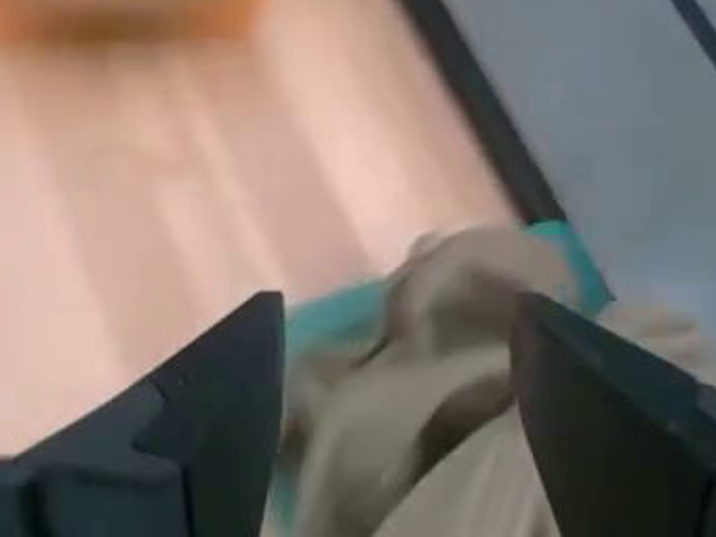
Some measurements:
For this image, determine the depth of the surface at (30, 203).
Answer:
13.6 in
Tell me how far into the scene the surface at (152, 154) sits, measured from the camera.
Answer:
14.5 in
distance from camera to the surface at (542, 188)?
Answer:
16.6 in
